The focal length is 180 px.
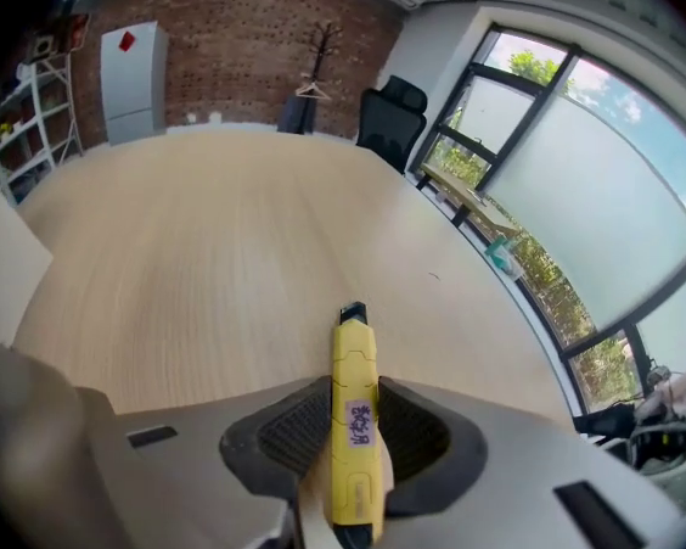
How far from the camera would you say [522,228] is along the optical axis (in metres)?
1.313

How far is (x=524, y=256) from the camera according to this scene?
134.5 cm

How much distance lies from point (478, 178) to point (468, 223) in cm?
49.1

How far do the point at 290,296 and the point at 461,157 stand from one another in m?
2.391

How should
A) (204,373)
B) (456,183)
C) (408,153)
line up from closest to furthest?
(204,373)
(456,183)
(408,153)

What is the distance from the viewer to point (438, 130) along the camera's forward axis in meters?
1.771

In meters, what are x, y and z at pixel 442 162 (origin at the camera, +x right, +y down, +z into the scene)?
(1.142, -1.344, 1.866)

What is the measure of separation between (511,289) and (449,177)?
1194 mm

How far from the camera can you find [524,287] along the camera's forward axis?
135.3 centimetres

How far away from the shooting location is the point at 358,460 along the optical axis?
0.079 metres

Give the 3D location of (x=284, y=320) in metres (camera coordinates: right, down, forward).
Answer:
(-0.046, 0.035, 0.137)

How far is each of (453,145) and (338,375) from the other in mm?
2531

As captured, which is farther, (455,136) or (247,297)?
(455,136)

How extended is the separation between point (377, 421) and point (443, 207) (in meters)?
2.116

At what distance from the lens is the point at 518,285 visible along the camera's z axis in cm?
140.0

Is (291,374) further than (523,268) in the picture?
No

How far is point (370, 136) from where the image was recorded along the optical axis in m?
1.108

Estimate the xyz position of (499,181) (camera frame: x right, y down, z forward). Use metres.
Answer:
(1.506, -0.944, 1.393)

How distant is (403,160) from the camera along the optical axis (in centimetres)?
129.2

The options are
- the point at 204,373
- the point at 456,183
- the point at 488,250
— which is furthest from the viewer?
the point at 488,250

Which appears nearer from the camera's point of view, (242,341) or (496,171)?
(242,341)

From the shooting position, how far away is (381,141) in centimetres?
115.2

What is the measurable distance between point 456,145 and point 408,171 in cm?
70.9
